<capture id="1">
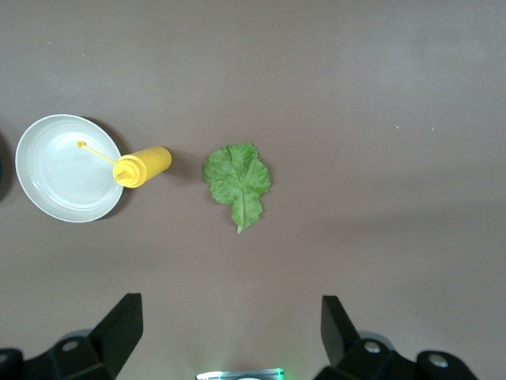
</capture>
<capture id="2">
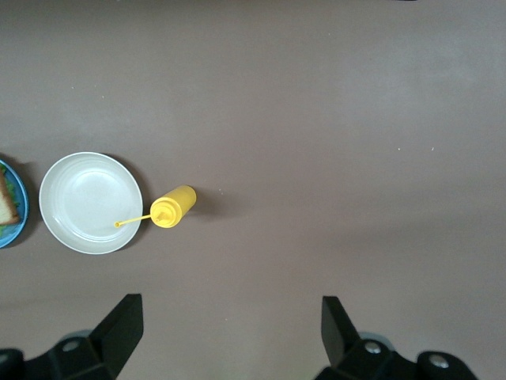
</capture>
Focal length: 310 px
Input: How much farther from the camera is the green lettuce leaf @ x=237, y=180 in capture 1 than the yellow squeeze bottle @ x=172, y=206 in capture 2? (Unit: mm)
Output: 106
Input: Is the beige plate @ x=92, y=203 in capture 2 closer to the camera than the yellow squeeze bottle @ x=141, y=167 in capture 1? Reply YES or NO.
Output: NO
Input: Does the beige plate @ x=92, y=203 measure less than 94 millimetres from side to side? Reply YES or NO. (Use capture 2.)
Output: NO
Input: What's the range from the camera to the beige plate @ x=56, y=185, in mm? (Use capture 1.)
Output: 577
